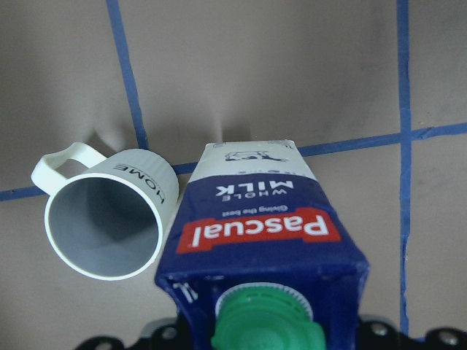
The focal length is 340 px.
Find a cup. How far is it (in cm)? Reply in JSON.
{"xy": [107, 214], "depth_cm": 31.5}
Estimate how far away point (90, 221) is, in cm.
28.5
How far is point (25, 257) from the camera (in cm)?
35.0
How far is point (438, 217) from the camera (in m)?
0.338
